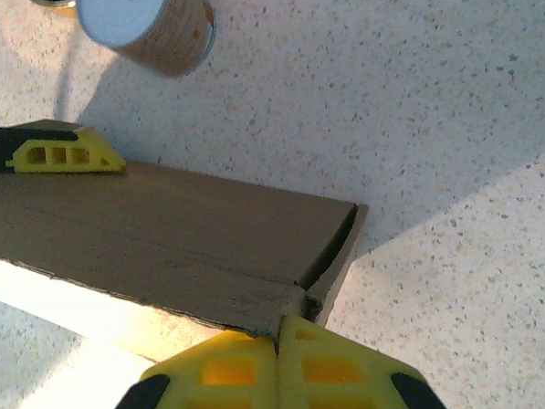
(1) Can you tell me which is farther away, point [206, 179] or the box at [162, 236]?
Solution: Point [206, 179].
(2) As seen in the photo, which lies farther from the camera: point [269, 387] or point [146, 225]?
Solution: Point [146, 225].
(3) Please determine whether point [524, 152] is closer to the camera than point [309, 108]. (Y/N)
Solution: Y.
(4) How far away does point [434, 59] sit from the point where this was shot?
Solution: 9.0 inches.
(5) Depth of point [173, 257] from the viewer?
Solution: 4.5 inches.
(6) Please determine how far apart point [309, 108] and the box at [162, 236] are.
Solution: 6.3 inches.
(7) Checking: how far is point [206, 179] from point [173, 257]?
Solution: 5.6 inches.
